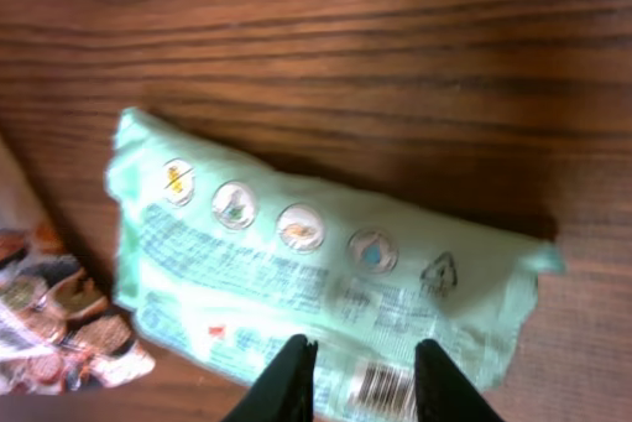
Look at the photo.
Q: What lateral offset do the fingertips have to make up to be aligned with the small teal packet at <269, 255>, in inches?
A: left: 1.2
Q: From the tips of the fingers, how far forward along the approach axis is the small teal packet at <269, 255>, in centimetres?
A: 2.4
